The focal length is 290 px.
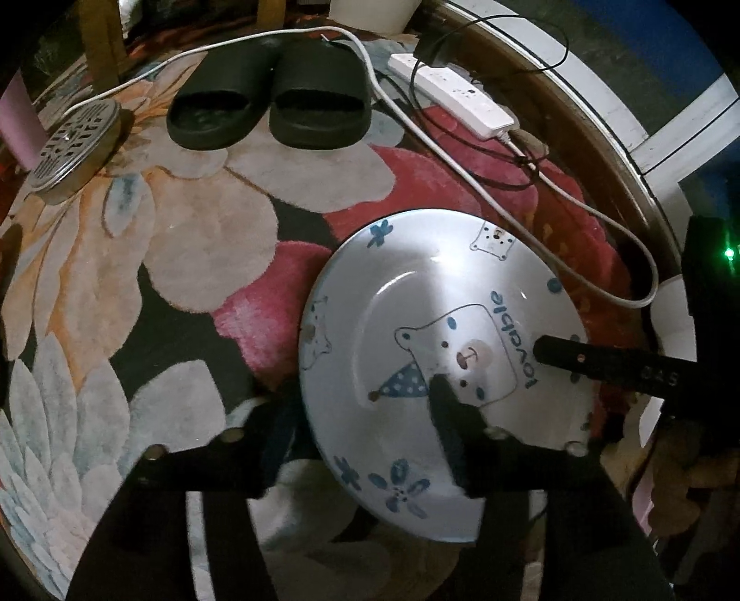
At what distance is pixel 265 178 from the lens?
0.664ft

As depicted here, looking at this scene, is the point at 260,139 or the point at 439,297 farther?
the point at 260,139

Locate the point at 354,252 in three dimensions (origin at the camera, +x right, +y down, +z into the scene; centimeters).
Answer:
(-0.7, -2.9, 14.3)

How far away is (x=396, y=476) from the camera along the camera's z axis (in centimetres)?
12.2

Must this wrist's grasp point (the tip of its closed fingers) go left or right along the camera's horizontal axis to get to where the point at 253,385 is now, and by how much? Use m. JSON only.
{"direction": "left", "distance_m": 0.071}

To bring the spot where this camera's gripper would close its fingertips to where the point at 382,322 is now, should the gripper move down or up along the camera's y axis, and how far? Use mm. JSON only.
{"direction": "up", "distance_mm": 27}

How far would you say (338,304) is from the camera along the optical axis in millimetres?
142

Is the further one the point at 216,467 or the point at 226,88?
the point at 226,88

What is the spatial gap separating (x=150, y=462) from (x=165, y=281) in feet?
0.481

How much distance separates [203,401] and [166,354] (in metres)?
0.041

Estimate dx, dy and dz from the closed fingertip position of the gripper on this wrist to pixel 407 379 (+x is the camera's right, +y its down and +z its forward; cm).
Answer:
(2.2, 0.5, 2.4)

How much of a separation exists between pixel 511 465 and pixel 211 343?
0.172m

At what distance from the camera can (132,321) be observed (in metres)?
0.148

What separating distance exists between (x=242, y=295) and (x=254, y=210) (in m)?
0.067

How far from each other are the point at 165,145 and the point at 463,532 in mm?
363

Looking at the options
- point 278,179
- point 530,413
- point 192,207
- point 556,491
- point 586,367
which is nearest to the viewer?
point 556,491

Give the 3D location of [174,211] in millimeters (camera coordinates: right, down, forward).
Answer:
(-152, -76, 176)

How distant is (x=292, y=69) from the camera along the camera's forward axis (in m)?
0.189

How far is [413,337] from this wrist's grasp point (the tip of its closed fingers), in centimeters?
4.5

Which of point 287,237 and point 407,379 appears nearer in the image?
point 407,379

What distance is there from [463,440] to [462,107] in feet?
1.162

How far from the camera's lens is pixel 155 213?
0.561 ft

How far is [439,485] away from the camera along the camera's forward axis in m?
0.124

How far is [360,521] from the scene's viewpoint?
0.151m

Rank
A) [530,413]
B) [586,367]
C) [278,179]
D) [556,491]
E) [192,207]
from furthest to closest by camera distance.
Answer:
[278,179]
[192,207]
[530,413]
[586,367]
[556,491]

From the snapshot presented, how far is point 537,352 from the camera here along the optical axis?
162mm

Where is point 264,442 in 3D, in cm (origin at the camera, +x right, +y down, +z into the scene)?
(-3.1, 4.0, 7.4)
